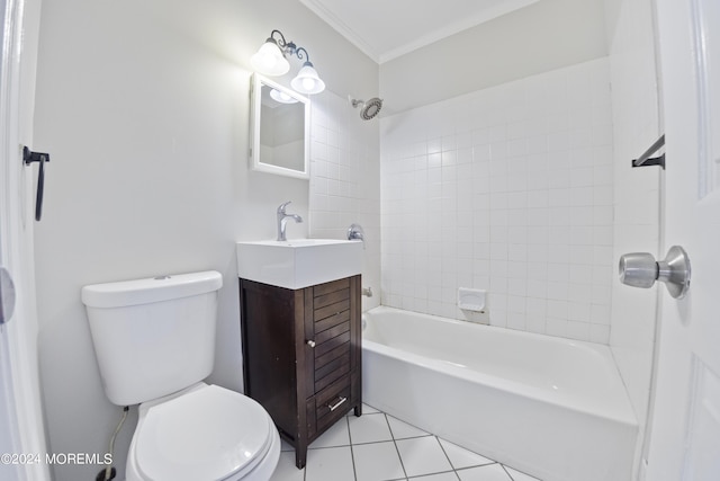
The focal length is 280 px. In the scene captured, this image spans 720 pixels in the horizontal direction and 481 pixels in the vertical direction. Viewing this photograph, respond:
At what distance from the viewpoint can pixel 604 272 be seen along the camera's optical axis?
155 cm

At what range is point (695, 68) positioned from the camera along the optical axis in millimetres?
338

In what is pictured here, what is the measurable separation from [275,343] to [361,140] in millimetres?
1569

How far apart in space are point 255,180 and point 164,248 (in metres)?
0.54

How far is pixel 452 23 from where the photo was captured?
1944 mm

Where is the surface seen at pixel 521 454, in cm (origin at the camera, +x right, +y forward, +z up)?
(69, 119, -91)

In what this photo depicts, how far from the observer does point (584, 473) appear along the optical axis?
42.0 inches

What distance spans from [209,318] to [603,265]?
79.4 inches

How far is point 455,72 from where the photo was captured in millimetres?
2004

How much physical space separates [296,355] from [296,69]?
5.24 feet

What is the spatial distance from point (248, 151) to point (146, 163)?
1.49 ft

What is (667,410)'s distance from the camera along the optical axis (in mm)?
388

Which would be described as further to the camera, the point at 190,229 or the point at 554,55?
the point at 554,55

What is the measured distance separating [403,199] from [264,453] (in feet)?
6.06

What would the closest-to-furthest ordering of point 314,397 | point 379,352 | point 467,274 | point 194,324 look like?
point 194,324
point 314,397
point 379,352
point 467,274

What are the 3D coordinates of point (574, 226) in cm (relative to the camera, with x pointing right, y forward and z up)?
(125, 163, 8)

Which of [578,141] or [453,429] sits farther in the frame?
[578,141]

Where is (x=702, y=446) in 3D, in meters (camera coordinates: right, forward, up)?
(0.38, 0.31, -0.23)

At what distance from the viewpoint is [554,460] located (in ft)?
3.68

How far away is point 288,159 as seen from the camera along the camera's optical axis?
1589 mm

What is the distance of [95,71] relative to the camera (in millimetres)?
961

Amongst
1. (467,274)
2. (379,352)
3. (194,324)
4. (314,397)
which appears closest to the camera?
(194,324)

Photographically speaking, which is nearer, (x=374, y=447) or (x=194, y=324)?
(x=194, y=324)
